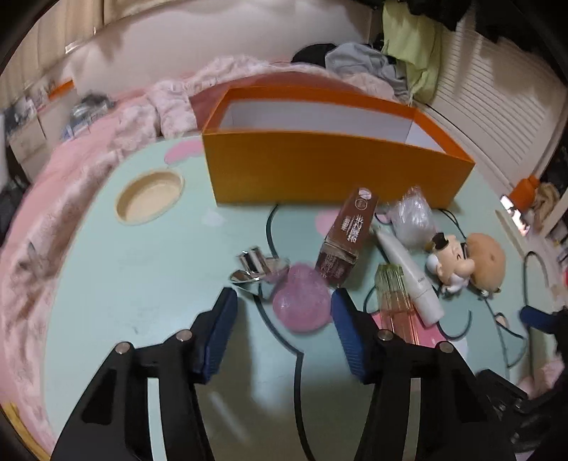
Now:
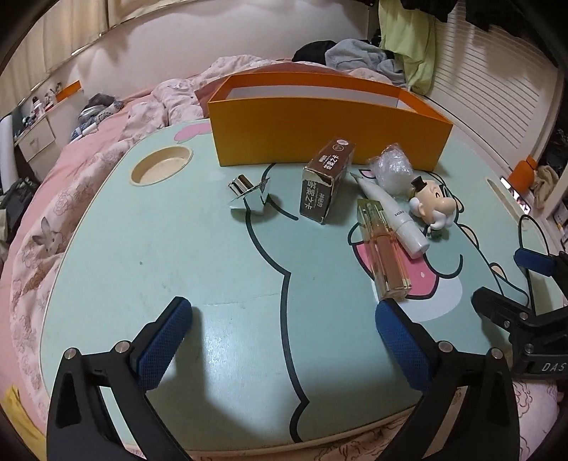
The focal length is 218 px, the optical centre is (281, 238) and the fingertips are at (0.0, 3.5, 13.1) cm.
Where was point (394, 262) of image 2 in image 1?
[411, 340]
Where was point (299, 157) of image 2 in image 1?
[308, 199]
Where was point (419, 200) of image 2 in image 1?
[439, 259]
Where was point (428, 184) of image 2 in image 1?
[450, 244]
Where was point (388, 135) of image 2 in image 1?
[408, 174]
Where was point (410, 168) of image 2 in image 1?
[431, 218]
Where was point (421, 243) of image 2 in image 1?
[438, 316]
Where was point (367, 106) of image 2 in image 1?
[390, 144]
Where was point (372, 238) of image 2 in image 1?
[390, 312]
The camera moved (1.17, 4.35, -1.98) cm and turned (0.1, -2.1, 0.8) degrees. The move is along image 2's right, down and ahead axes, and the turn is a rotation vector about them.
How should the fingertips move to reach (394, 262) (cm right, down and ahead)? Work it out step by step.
Match in image 1: (411, 340)
Lens distortion: too large to triangulate
Depth by eye ≈ 11.6 cm
Right of the camera ≈ 6.7 cm
Down from the camera ≈ 1.4 cm
From the fingertips = (right, down, depth) - fingertips = (6.7, 1.4, 11.6) - (0.0, 3.5, 13.1) = (6.7, -2.1, -1.5) cm
Would closing now pinch that exact spot? no
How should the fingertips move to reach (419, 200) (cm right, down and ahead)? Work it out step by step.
Match in image 1: (439, 259)
Lens distortion: too large to triangulate
Depth by eye ≈ 14.3 cm
Right of the camera ≈ 10.7 cm
Down from the camera ≈ -3.0 cm
From the fingertips = (right, down, depth) - fingertips = (10.7, -3.0, 14.3) - (0.0, 3.5, 13.1) = (10.7, -6.5, 1.2) cm
Would closing now pinch that exact spot? no
